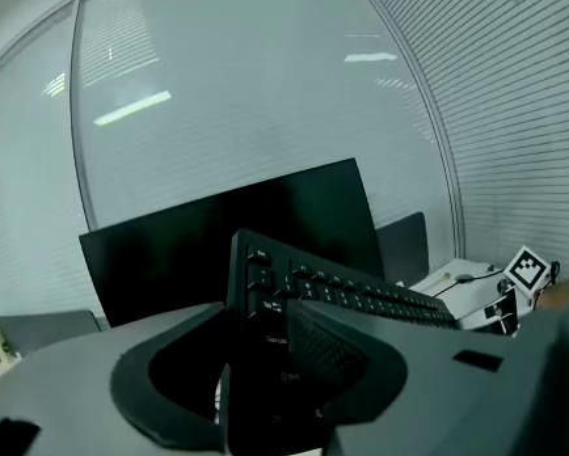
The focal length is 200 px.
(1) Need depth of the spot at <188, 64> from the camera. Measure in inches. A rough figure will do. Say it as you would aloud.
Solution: seventeen inches
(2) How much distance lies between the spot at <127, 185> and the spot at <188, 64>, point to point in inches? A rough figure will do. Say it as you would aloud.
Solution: sixteen inches
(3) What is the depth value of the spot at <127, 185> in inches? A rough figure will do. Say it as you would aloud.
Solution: eighteen inches
